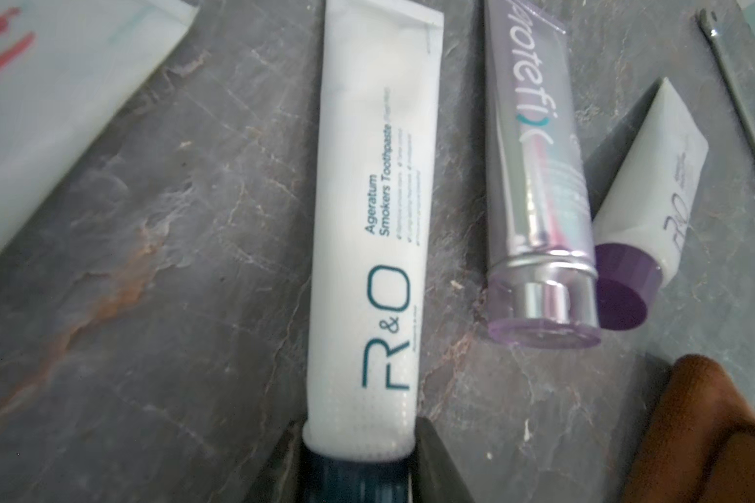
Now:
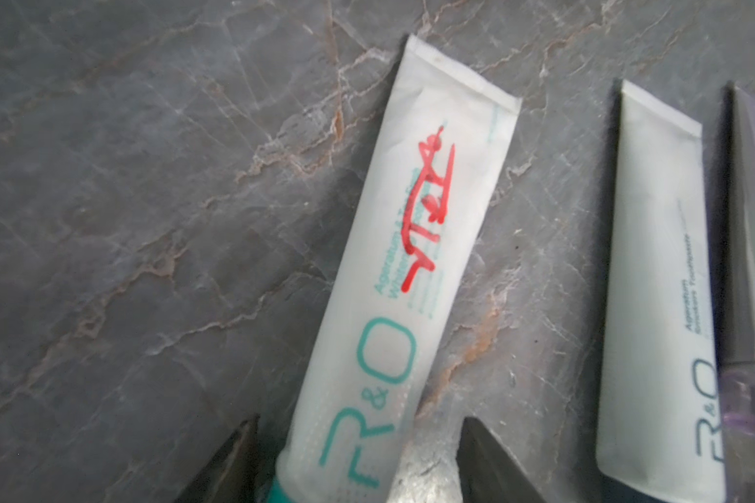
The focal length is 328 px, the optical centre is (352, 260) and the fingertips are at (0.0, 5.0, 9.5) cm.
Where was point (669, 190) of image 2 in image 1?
[374, 79]
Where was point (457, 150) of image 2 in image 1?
[36, 40]
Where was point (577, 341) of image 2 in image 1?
[288, 272]
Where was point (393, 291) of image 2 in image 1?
out of view
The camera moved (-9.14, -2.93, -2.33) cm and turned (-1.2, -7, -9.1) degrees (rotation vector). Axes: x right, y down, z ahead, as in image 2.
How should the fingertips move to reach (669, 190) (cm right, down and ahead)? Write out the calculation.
Match in image 1: (374, 79)
Lens distortion: small
With the camera's turn undone = (374, 79) rotated by (1.2, 7, 9.1) degrees = (445, 75)
Disparity in x = 445 − 669 = -224 px
Pixels from centre = 445 − 352 = 93 px
Depth = (focal length × move right − pixels from centre × move ahead) / disparity = (328 × (-9.14) − 93 × (-2.33)) / (-224) = (-2997.92 − (-216.69)) / (-224) = -2781.23 / (-224) = 12.4 cm
Right of the camera = (x − centre x) × depth / focal length = (669 − 352) × 12.4 / 328 = 12.0 cm
Down from the camera = (y − centre y) × depth / focal length = (190 − 260) × 12.4 / 328 = -2.6 cm
From the fingertips = (right, down, depth) − fingertips = (12.0, -2.6, 12.4) − (0.0, 5.0, 9.5) = (12.0, -7.6, 2.9) cm
Would closing now pinch that exact spot? no
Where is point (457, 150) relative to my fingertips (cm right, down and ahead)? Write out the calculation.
Match in image 1: (36, 40)
Lens distortion: small
With the camera's turn undone = (36, 40) rotated by (1.2, 7, 9.1) degrees = (136, 11)
Disparity in x = 136 − 457 = -321 px
Pixels from centre = 136 − 352 = -216 px
Depth = (focal length × move right − pixels from centre × move ahead) / disparity = (328 × (-9.14) − (-216) × (-2.33)) / (-321) = (-2997.92 − 503.28) / (-321) = -3501.2 / (-321) = 10.9 cm
Right of the camera ≈ 3.5 cm
Down from the camera ≈ -3.4 cm
From the fingertips = (right, down, depth) − fingertips = (3.5, -3.4, 10.9) − (0.0, 5.0, 9.5) = (3.5, -8.4, 1.4) cm
Would closing now pinch that exact spot? no
